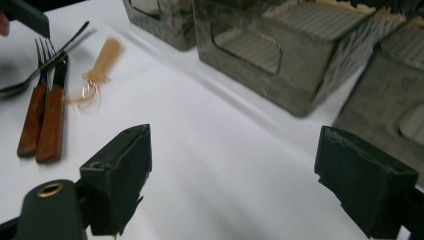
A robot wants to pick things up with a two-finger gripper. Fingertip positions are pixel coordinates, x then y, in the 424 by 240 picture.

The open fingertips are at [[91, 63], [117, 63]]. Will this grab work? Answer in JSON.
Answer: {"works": true}

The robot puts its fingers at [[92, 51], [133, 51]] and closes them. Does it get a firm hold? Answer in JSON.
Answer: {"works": true}

